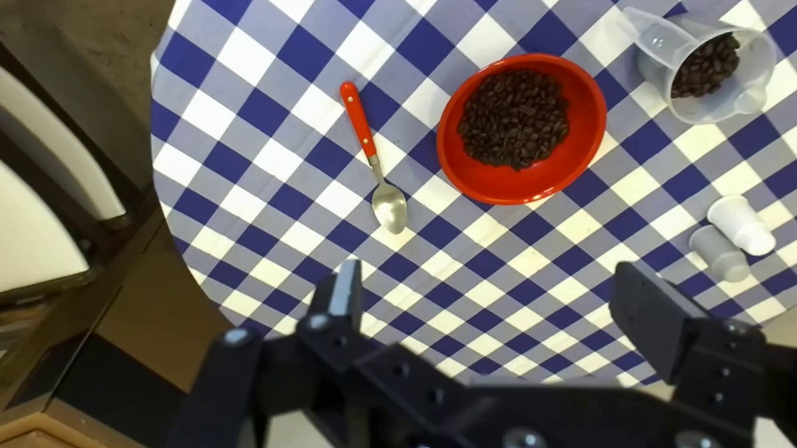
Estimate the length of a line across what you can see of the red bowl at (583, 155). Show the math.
Real size ≈ 16.1 cm
Edges: (447, 177), (595, 82)
Size in pixels = √((595 − 447)² + (177 − 82)²) = 176 px
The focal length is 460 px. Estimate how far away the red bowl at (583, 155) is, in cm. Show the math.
Depth = focal length × real size / size in pixels = 460 × 16.1 / 176 = 42.1 cm
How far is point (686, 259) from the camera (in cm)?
60.7
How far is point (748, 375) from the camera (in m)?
0.092
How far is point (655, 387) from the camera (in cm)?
76.7
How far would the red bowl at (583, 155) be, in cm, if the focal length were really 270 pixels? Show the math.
Depth = focal length × real size / size in pixels = 270 × 16.1 / 176 = 24.7 cm
